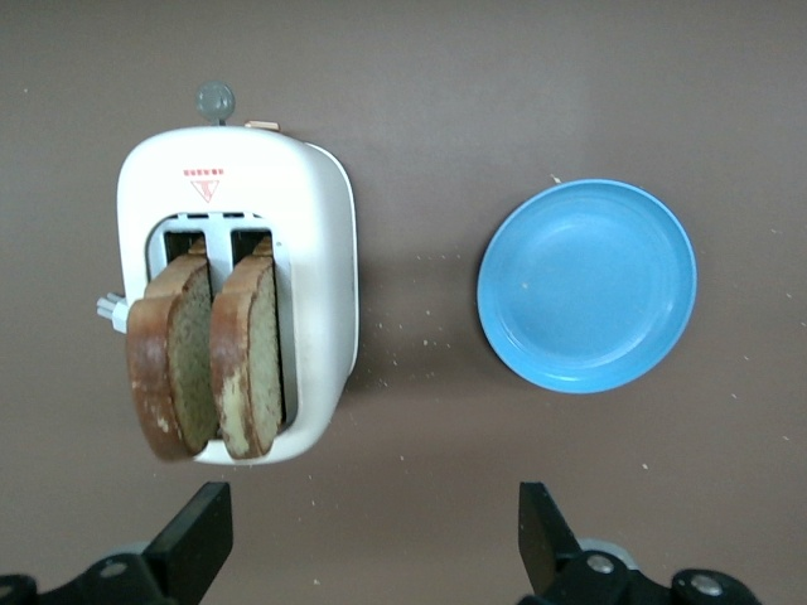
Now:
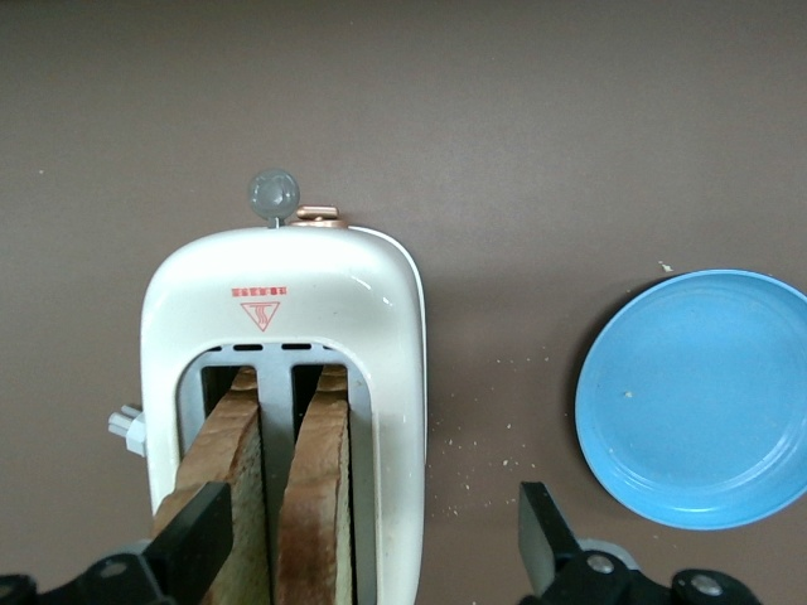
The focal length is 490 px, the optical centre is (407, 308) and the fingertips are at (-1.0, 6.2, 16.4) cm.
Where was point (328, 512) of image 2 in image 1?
[244, 307]
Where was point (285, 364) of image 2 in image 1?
[226, 229]
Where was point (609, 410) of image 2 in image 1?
[509, 298]
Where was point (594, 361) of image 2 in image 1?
[494, 255]
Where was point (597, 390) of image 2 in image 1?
[498, 281]
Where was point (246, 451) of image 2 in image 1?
[197, 287]
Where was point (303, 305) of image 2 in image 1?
[237, 182]
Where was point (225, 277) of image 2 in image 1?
[178, 161]
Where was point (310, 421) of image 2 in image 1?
[242, 265]
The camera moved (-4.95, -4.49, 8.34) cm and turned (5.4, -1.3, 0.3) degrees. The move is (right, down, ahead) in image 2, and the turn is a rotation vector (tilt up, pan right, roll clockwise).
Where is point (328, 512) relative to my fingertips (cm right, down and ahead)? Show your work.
In image 1: (244, 307)
Lens distortion: small
Without the rotation = (244, 307) rotated by (-5.4, 1.3, -0.3) degrees = (256, 354)
Shift in y = 354 - 512 = -158 px
Pixels from centre = 354 - 308 = 46 px
Depth = (focal length × move down - pixels from centre × move ahead) / shift = (490 × (-4.49) - 46 × 8.34) / (-158) = (-2200.1 - 383.64) / (-158) = -2583.74 / (-158) = 16.4 cm
Right of the camera = (x - centre x) × depth / focal length = (328 - 407) × 16.4 / 490 = -2.6 cm
Down from the camera = (y - centre y) × depth / focal length = (512 - 308) × 16.4 / 490 = 6.8 cm
From the fingertips = (right, down, depth) - fingertips = (-2.6, 6.8, 16.4) - (-1.0, 6.2, 16.4) = (-1.6, 0.6, 0.0) cm
Between the fingers? yes
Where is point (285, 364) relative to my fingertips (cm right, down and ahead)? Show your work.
In image 1: (226, 229)
Lens distortion: small
Without the rotation = (226, 229) rotated by (-5.4, 1.3, -0.3) degrees = (240, 277)
Shift in y = 277 - 364 = -87 px
Pixels from centre = 277 - 308 = -31 px
Depth = (focal length × move down - pixels from centre × move ahead) / shift = (490 × (-4.49) - (-31) × 8.34) / (-87) = (-2200.1 - (-258.54)) / (-87) = -1941.56 / (-87) = 22.3 cm
Right of the camera = (x - centre x) × depth / focal length = (285 - 407) × 22.3 / 490 = -5.6 cm
Down from the camera = (y - centre y) × depth / focal length = (364 - 308) × 22.3 / 490 = 2.5 cm
From the fingertips = (right, down, depth) - fingertips = (-5.6, 2.5, 22.3) - (-1.0, 6.2, 16.4) = (-4.6, -3.7, 5.9) cm
Between the fingers? no
